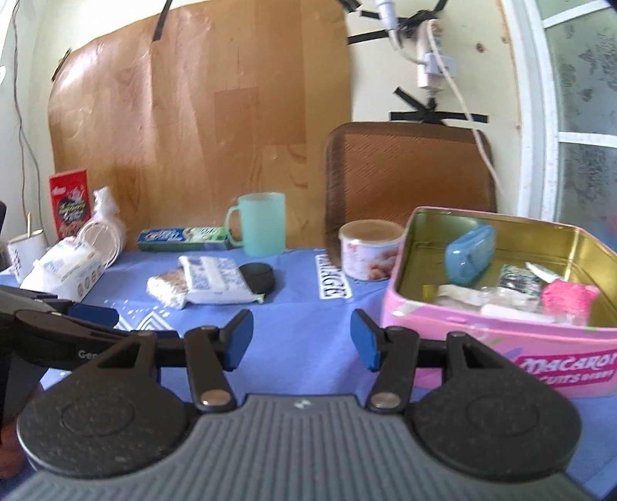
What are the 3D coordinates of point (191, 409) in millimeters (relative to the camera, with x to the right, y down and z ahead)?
(-24, 36, 54)

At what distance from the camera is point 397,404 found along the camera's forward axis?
0.179ft

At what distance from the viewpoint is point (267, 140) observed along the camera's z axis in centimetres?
53.0

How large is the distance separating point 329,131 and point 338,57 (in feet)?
0.510

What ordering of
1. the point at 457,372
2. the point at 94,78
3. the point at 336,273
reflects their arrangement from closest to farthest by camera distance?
the point at 457,372, the point at 336,273, the point at 94,78

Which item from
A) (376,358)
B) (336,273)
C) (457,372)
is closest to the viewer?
(457,372)

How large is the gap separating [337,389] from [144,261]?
42.3cm

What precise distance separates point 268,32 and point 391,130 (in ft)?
1.029

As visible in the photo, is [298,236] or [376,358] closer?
[376,358]

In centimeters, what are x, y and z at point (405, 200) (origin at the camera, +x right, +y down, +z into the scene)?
(19.8, -8.7, 51.4)

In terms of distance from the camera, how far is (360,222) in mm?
403

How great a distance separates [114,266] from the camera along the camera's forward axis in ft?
1.431

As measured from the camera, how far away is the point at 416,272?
346 millimetres

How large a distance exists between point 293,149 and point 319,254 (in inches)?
8.41

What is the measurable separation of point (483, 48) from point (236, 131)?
59.5cm

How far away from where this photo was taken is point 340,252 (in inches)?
18.75

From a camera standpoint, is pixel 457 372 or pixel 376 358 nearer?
pixel 457 372

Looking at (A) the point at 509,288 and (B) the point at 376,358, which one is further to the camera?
(A) the point at 509,288

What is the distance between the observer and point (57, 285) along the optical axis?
260mm

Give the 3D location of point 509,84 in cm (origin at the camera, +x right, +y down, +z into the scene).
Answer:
(48.6, -37.7, 45.4)

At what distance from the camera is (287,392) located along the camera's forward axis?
184mm

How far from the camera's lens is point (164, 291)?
30.6 centimetres

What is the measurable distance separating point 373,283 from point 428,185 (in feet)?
0.902
